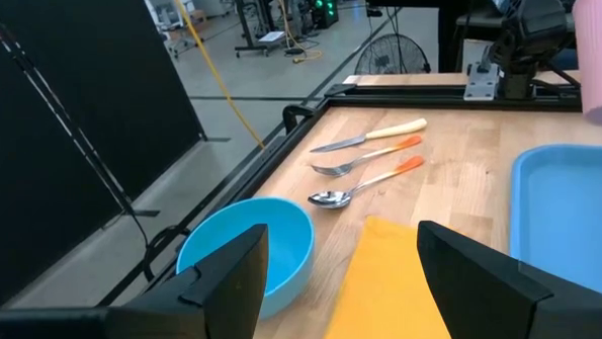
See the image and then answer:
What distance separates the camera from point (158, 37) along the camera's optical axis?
2.283 meters

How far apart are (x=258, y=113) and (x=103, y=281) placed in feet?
5.639

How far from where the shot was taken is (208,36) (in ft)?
17.478

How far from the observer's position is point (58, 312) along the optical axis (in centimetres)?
3.6

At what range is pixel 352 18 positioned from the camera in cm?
483.7

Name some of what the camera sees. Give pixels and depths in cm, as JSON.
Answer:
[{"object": "napkin", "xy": [390, 283], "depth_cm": 34.2}]

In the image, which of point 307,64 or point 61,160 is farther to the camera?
point 307,64

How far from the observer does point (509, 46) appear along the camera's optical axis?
52.1cm

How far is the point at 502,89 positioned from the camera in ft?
1.918

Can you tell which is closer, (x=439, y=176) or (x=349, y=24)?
(x=439, y=176)

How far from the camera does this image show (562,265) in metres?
0.320

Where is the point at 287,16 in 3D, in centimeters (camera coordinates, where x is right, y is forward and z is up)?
(-16.8, 431.2, 199.9)

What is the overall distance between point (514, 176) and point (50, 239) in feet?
6.861

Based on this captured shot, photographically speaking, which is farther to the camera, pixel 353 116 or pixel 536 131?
pixel 353 116

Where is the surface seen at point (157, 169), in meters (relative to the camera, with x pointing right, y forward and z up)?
(-0.986, 2.273, -0.001)

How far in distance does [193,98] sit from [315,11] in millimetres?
2191

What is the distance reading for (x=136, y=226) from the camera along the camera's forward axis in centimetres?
191.6

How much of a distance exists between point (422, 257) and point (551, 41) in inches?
22.59
